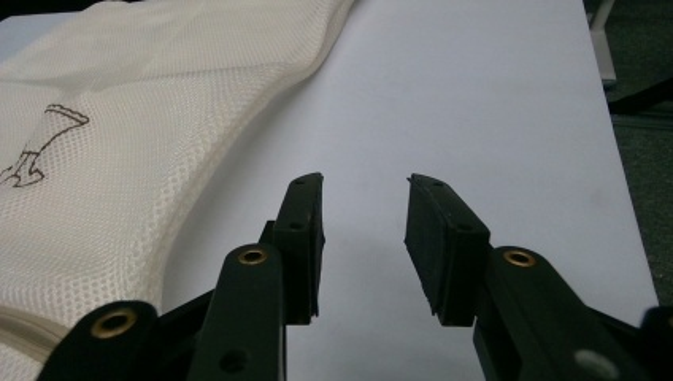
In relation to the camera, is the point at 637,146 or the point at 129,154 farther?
the point at 637,146

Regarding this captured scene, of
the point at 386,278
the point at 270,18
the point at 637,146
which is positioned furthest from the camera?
the point at 637,146

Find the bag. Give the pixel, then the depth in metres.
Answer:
[135,135], 0.255 metres

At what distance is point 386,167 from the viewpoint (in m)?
0.199

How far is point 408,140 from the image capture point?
210 millimetres

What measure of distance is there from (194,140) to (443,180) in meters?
0.138

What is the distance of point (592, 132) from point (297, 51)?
0.214 metres

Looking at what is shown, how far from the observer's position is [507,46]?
0.255 m

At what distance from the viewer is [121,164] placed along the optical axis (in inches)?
9.49

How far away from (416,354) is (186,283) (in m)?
0.115

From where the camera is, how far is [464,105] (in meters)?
0.222

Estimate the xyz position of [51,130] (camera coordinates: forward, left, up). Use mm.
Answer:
(257, 213, 44)

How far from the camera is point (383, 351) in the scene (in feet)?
0.452

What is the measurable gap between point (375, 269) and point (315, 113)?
0.412 feet

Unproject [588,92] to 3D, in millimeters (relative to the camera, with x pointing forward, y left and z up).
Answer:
(211, -155, 60)

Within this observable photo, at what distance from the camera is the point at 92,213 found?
21.6cm

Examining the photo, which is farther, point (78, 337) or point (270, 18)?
point (270, 18)

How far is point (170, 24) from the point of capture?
38.5 centimetres
